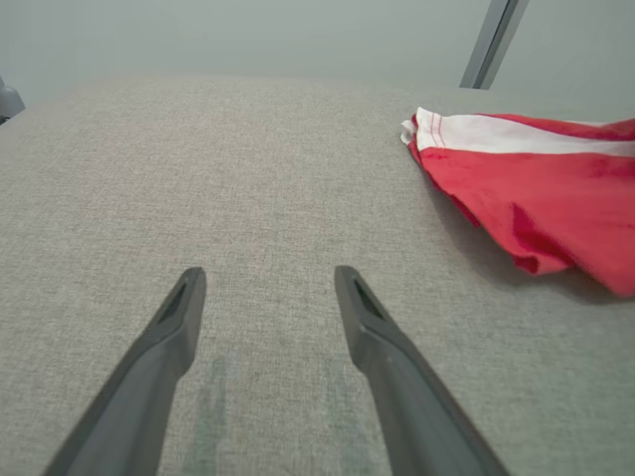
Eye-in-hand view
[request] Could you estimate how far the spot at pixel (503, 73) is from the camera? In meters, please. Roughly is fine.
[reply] 0.69 m.
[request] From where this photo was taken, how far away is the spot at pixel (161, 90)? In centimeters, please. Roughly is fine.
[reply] 33 cm.
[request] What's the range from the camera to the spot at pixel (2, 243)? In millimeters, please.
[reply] 161 mm.
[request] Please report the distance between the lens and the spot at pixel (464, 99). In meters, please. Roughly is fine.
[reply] 0.36 m.
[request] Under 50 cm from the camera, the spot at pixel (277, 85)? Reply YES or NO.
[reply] YES.
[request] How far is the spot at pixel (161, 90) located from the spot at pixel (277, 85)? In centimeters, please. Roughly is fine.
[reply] 13 cm.
